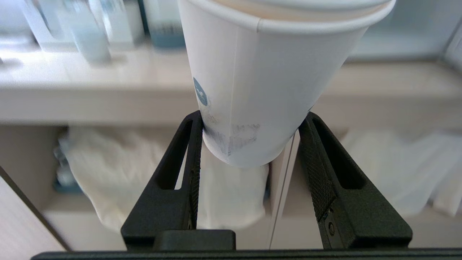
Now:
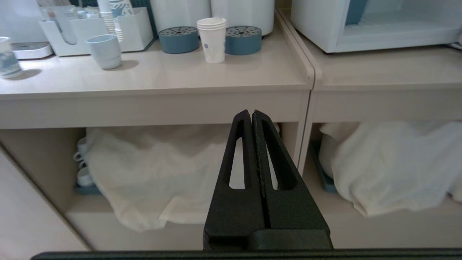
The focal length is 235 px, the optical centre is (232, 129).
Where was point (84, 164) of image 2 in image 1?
[66, 162]
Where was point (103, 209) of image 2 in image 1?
[82, 209]
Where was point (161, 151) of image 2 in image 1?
[148, 150]
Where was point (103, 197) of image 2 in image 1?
[84, 196]
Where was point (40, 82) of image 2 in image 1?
[21, 73]
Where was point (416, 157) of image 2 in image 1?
[400, 166]
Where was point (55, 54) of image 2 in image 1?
[38, 46]
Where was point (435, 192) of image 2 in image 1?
[416, 200]
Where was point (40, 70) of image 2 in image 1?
[20, 61]
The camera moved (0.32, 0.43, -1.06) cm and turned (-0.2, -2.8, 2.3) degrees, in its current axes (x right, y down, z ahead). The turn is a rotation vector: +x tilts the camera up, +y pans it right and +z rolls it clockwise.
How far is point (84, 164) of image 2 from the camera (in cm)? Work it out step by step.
In image 1: (66, 162)
Lens distortion: small
With the camera's turn undone = (66, 162) rotated by (0.2, 2.8, -2.3) degrees = (84, 166)
Disparity in y = 166 − 164 = 2 px, too small to triangulate
Estimated depth ≈ 92.9 cm
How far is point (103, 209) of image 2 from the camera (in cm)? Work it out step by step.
In image 1: (82, 209)
Lens distortion: small
With the camera's turn undone = (82, 209) rotated by (0.2, 2.8, -2.3) degrees = (101, 211)
Disparity in x = 101 − 103 = -2 px, too small to triangulate
Estimated depth ≈ 86.0 cm
